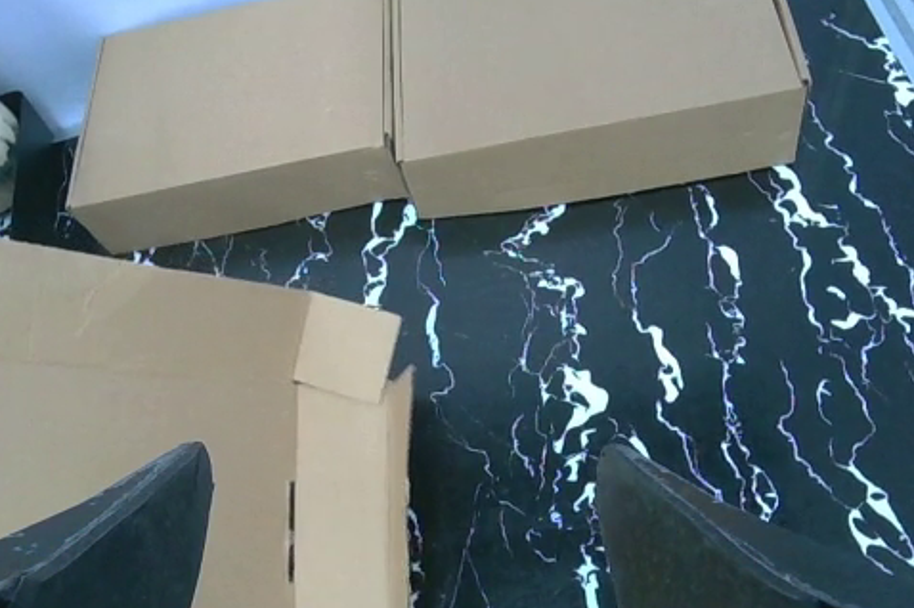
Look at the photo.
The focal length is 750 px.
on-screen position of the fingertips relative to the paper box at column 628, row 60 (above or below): Below.
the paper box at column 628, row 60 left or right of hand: Right.
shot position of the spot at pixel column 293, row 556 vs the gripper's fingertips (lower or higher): Lower.
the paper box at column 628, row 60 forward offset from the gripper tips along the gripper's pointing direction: 0.388 m.
